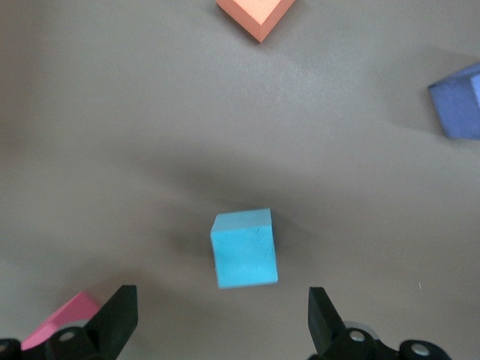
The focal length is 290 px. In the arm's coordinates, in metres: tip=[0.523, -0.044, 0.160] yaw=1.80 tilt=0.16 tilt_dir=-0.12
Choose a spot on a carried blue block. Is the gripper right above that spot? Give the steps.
Carried blue block: pixel (455, 95)
Where the gripper would land: (241, 202)
Error right in the picture ≈ 0.201 m
Error up in the picture ≈ 0.110 m
Picture right, in the arm's axes = (cos(yaw), sin(yaw)) = (cos(1.80), sin(1.80)) = (-0.227, 0.974)
Picture up, in the arm's axes = (-sin(yaw), cos(yaw)) = (-0.974, -0.227)
Move = error right * picture right + error up * picture up = 0.201 * (-0.227, 0.974) + 0.110 * (-0.974, -0.227) = (-0.153, 0.171) m
New position = tip + move = (0.523, -0.044) + (-0.153, 0.171) = (0.370, 0.127) m
Length of the move = sqrt((-0.153)^2 + 0.171^2) = 0.229 m
Lined up (within 0.02 m)? 0.229 >= 0.02, so no
